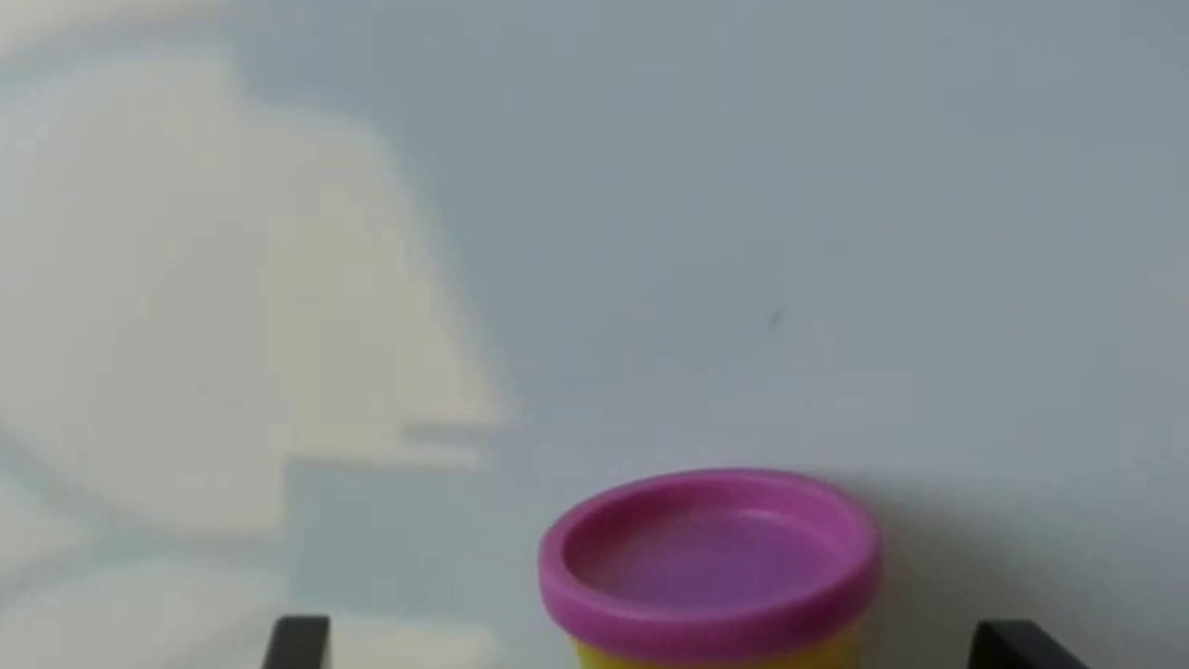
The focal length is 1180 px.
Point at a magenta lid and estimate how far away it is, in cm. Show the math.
Pixel: (706, 566)
Opposite edges: (541, 578), (879, 555)
Size in the image = √((879 − 541)² + (578 − 555)²) = 339 px
True size ≈ 4.7 cm
Depth = focal length × true size / size in the image = 1180 × 4.7 / 339 = 16.4 cm
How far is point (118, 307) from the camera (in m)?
0.222
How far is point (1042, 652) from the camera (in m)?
0.148
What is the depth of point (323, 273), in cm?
21.1
